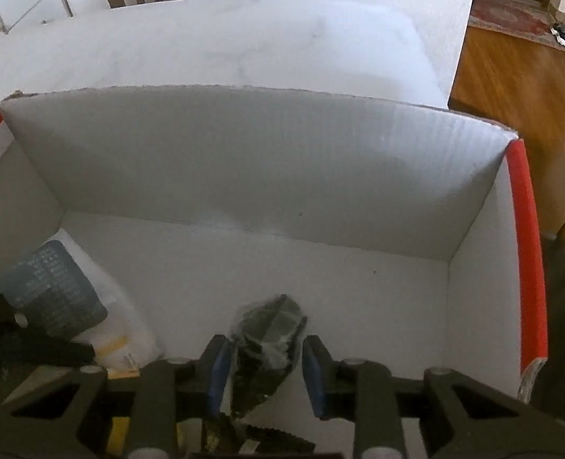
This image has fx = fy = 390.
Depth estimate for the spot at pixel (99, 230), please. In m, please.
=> about 0.257 m
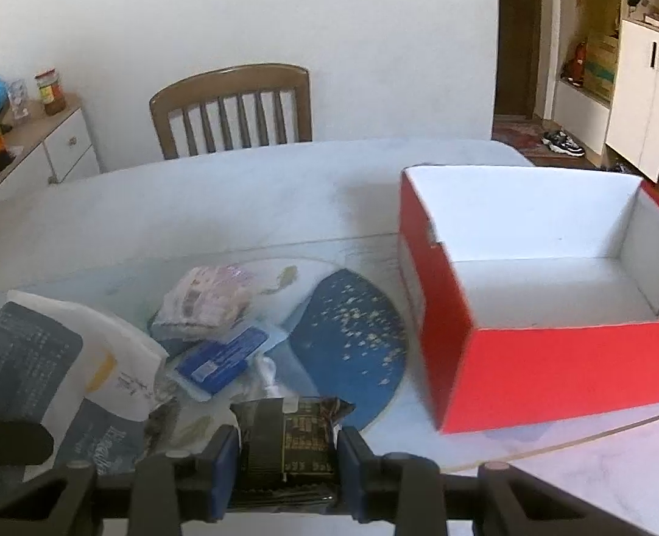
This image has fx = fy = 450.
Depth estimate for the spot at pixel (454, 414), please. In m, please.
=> about 0.290 m
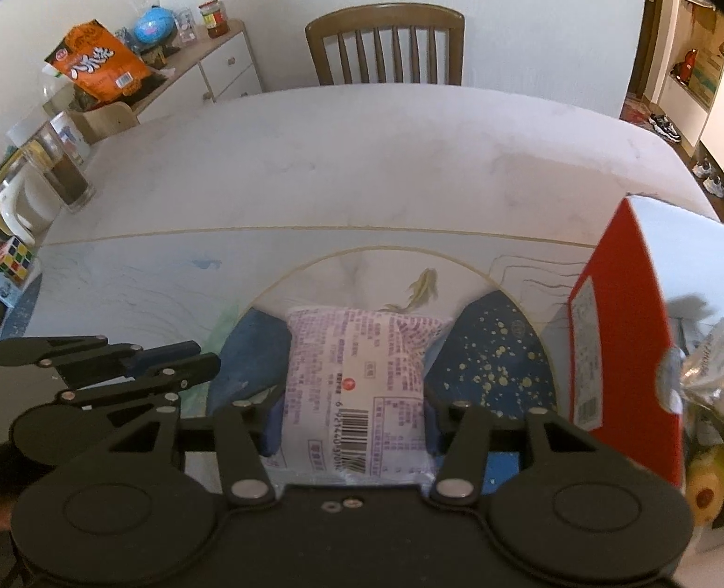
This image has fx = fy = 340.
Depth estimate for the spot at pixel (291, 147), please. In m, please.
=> about 0.385 m
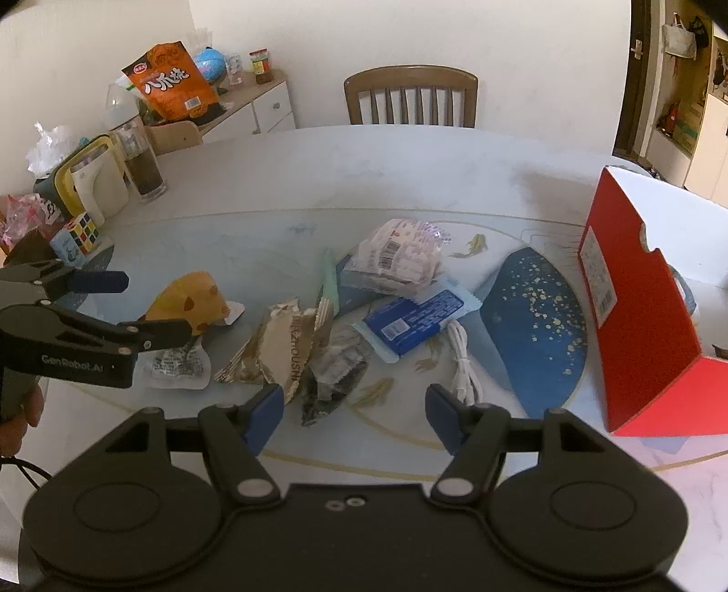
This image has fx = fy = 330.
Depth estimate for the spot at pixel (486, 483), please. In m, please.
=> about 0.058 m
